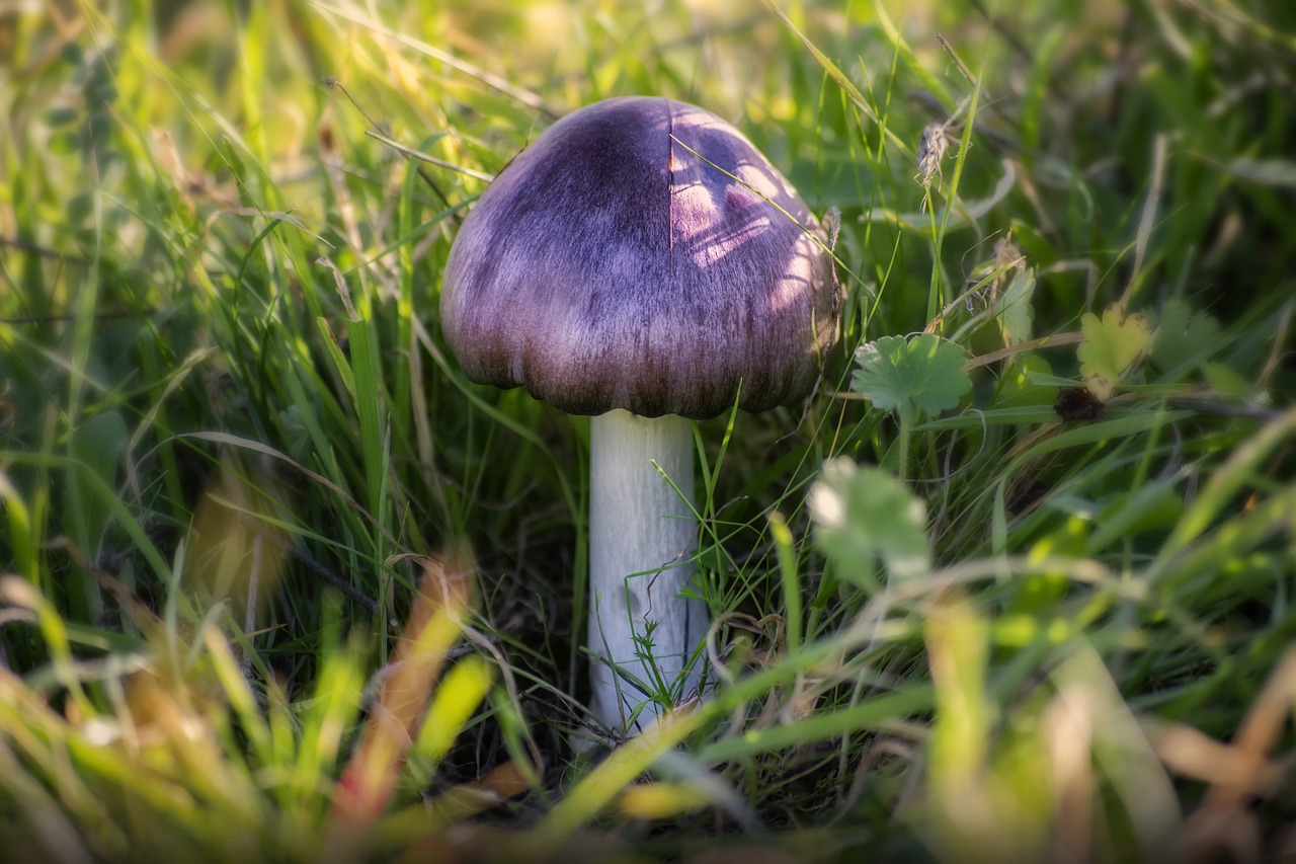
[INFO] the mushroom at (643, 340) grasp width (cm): 6.9
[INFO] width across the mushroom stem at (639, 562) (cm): 2.1
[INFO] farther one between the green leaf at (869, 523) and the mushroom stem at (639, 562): mushroom stem
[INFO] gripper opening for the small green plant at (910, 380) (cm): 2.0
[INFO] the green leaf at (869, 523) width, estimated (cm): 2.0
